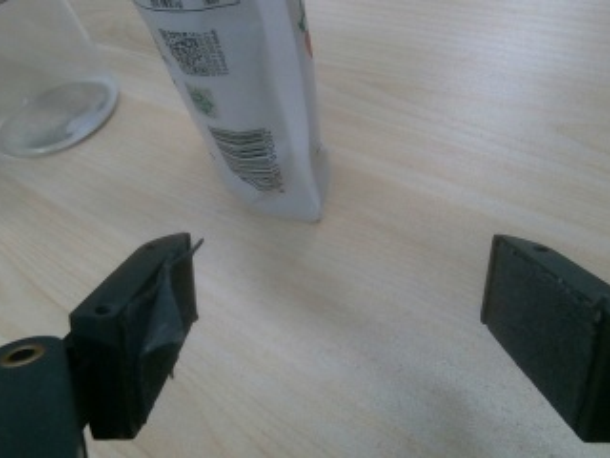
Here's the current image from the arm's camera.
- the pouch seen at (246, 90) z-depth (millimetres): 137
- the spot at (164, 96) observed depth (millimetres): 249
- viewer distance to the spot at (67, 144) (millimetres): 223
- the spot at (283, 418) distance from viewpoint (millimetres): 139
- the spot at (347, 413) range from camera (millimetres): 138
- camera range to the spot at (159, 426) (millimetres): 143
